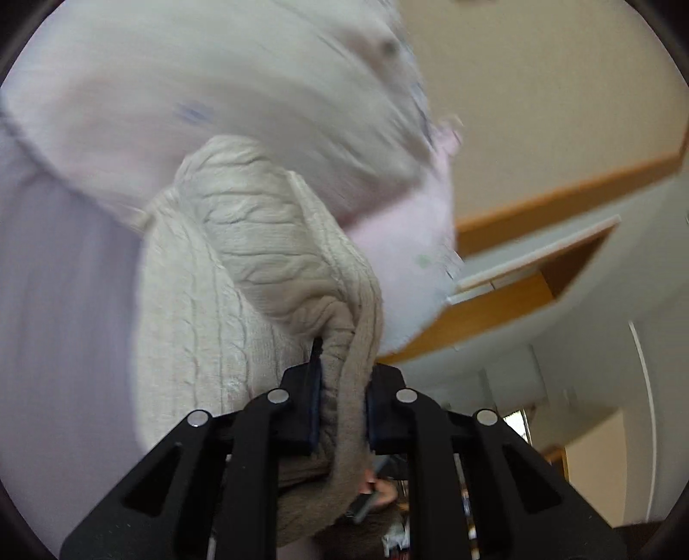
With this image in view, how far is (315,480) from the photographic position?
75mm

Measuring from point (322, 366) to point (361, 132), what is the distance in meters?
0.195

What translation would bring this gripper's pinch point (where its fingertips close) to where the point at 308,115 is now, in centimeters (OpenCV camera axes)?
(-2.4, -16.4, 3.7)

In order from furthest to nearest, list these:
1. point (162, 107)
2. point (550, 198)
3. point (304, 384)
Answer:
point (550, 198) > point (162, 107) > point (304, 384)

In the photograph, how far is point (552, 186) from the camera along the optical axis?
0.369 m

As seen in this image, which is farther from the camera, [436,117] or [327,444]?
[436,117]

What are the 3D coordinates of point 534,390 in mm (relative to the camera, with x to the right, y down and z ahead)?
(1960, 1050, 2028)

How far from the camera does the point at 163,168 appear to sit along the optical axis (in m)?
0.151

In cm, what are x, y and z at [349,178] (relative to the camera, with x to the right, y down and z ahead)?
(0.8, -10.7, 24.5)

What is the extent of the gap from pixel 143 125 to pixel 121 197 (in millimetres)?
68

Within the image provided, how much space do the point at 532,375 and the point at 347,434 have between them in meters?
2.861

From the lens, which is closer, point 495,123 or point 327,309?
point 327,309

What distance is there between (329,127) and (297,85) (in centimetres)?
4.7

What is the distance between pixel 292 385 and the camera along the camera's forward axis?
0.281 ft

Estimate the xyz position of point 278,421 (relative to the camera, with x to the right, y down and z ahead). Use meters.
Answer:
(-0.019, 0.040, 0.070)

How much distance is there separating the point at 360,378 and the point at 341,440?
2.4cm

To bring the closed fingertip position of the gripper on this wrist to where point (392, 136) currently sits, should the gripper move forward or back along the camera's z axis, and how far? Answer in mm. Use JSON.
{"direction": "forward", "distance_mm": 90}

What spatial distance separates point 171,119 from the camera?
0.123 meters

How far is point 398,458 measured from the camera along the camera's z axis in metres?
0.329

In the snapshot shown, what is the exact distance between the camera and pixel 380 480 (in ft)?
0.969

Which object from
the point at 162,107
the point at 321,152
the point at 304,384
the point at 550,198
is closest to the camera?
the point at 304,384

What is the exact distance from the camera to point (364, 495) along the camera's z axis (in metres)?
0.277

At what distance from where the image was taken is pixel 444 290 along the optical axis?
0.477 metres

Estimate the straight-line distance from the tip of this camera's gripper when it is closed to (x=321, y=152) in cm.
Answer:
16.6

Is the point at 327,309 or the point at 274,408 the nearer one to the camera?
the point at 274,408

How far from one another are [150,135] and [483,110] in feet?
1.210

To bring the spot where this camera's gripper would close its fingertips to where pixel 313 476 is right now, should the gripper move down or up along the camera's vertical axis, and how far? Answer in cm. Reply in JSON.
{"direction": "down", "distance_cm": 3.0}
